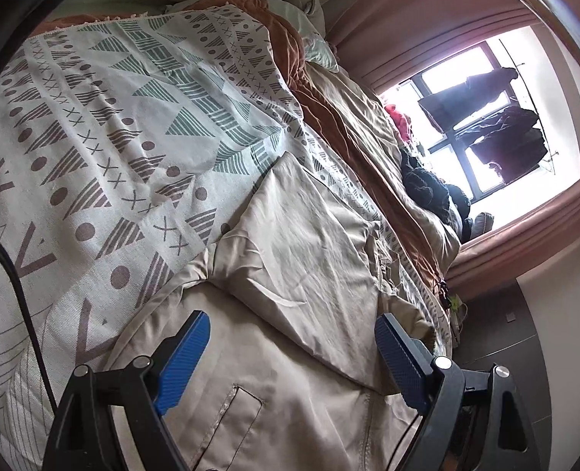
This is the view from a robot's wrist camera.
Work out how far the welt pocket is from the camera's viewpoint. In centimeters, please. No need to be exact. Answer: 13
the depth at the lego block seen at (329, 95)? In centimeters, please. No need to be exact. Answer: Not in the image.
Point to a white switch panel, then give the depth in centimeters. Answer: No white switch panel in this image.
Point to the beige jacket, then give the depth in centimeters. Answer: (291, 419), 16 centimetres
